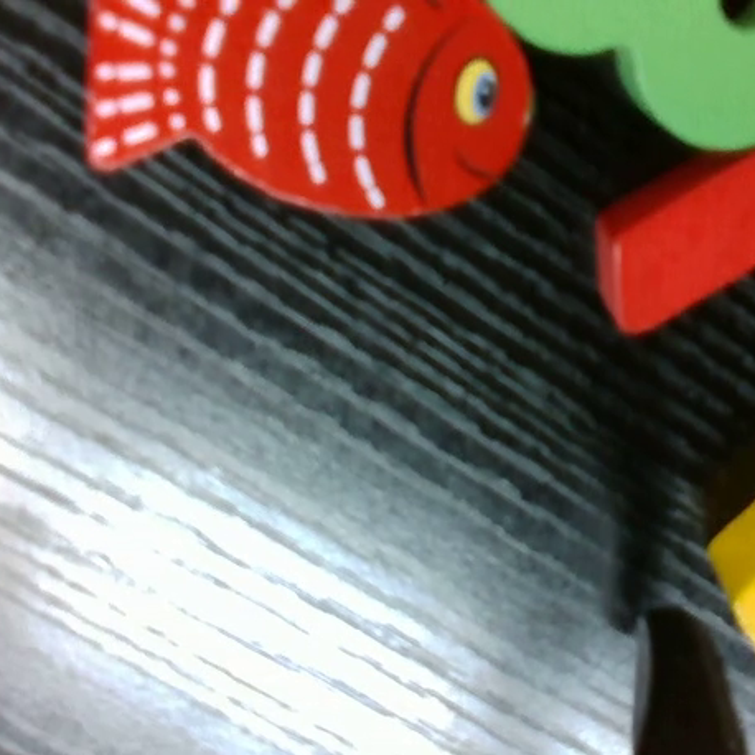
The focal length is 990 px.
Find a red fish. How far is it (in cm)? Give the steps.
Location: (368, 107)
Endpoints: (88, 108), (529, 108)
Size in the image = 529 - 88 = 441 px
Physical size ≈ 3.9 cm
Distance from the camera = focal length · physical size / size in the image = 990 · 3.9 / 441 = 8.8 cm
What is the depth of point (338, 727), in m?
0.129
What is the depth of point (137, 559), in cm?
11.9
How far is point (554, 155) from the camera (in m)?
0.101
